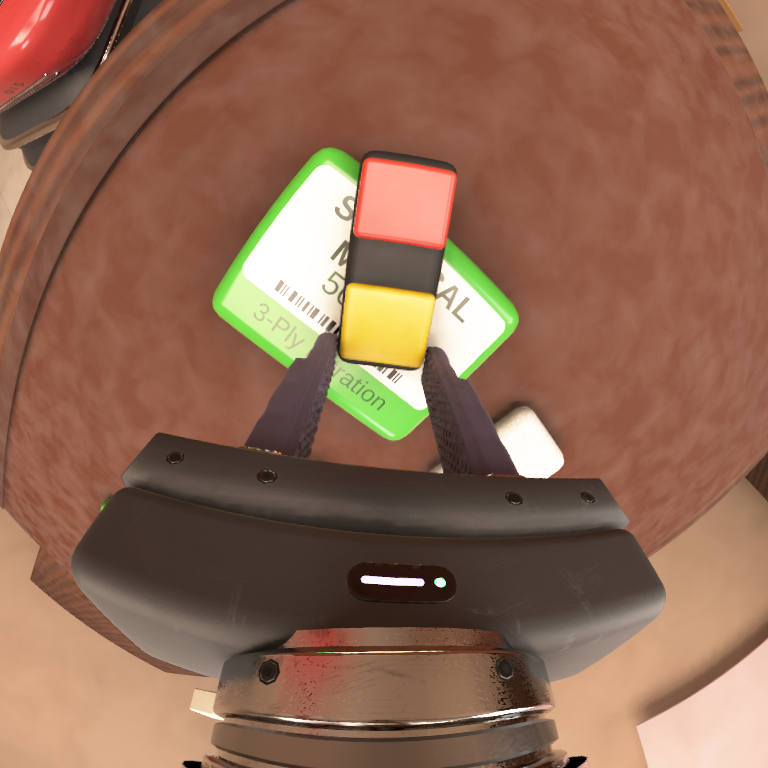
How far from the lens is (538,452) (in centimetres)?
27.6

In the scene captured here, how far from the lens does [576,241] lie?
0.722 ft

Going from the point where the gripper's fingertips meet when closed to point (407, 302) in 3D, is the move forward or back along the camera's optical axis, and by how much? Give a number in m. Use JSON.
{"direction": "back", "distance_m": 0.029}

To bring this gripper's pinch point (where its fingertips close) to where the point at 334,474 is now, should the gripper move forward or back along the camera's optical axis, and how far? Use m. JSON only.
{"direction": "back", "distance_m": 0.133}

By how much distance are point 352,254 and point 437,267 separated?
0.157 ft

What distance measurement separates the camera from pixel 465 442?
0.114 m

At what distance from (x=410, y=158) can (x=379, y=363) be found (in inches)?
4.79

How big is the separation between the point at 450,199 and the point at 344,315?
8.6 cm

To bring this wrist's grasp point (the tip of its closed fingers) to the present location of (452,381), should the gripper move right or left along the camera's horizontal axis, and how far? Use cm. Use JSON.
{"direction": "right", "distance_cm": 3.5}

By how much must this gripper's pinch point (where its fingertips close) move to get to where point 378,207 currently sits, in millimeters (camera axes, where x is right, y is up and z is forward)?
(0, 74, -52)

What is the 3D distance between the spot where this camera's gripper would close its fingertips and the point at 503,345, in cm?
11.3

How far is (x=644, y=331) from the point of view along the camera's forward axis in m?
0.252

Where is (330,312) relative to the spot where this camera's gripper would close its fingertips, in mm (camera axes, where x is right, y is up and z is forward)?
(-31, 29, -1)

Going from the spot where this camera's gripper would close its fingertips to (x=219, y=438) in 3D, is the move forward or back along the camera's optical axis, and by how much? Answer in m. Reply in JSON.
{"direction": "forward", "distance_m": 0.089}

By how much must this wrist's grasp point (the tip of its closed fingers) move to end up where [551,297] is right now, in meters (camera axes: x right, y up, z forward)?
(0.137, 0.053, 0.033)

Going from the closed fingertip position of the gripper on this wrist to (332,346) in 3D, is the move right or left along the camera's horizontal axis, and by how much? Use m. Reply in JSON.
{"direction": "left", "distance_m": 0.026}

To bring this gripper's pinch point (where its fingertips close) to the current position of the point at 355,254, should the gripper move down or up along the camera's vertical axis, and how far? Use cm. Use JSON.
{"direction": "up", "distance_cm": 5.5}

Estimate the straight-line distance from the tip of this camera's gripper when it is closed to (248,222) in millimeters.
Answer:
142

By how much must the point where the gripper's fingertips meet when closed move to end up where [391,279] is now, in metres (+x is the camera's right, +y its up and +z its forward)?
(0.007, 0.042, -0.027)

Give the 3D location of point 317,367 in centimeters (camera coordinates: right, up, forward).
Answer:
(-3.1, 0.8, 15.2)
